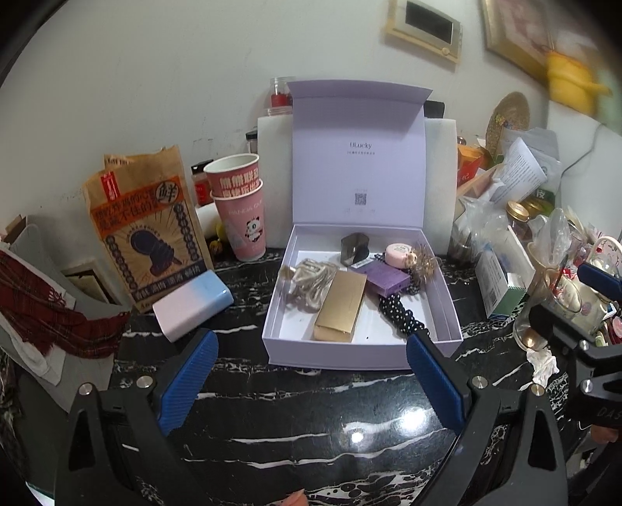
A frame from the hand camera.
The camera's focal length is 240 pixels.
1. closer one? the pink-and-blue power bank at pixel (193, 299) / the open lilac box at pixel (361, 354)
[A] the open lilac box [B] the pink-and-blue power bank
[A]
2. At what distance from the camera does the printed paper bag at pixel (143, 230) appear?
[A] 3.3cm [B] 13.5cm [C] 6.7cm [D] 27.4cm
[D]
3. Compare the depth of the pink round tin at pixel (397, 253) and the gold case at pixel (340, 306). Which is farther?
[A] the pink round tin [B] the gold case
[A]
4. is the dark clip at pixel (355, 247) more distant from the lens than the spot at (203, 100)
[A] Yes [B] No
[B]
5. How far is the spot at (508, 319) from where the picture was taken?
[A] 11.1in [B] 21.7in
[A]
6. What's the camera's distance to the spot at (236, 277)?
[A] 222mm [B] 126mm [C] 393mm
[C]
